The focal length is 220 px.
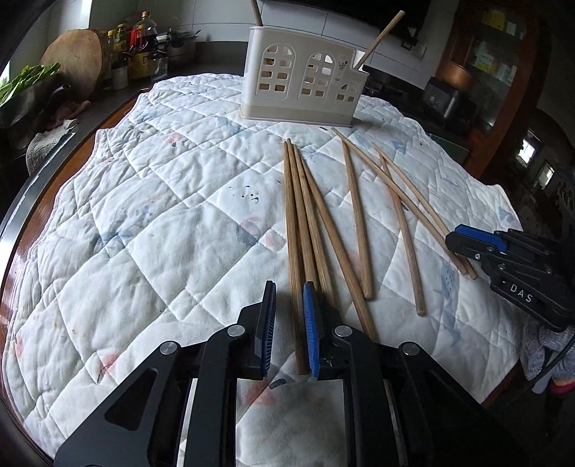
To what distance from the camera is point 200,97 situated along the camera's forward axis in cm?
35.1

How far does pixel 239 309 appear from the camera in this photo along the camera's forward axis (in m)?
0.125

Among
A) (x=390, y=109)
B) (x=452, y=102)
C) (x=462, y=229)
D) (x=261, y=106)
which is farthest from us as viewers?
(x=452, y=102)

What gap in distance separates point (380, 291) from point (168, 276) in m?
0.149

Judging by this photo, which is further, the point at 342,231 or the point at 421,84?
the point at 421,84

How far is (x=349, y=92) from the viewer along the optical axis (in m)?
0.301

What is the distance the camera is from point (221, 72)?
646 mm

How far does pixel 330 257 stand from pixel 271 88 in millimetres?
253

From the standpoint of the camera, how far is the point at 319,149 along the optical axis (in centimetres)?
27.1

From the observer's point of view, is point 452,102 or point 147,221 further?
point 452,102

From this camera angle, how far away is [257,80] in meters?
0.254

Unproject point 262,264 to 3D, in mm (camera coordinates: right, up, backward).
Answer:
(-19, -22, -148)

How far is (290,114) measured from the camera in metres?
0.306

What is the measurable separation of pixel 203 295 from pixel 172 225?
6.4cm

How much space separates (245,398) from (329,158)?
25.1 centimetres

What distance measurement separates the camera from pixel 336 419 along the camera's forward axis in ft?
0.286

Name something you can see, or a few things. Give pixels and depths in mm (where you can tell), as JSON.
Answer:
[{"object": "cream utensil holder", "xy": [306, 83], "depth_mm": 270}, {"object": "round wooden table", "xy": [14, 259]}]

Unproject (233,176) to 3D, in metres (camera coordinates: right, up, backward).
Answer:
(-0.054, 0.054, -0.203)
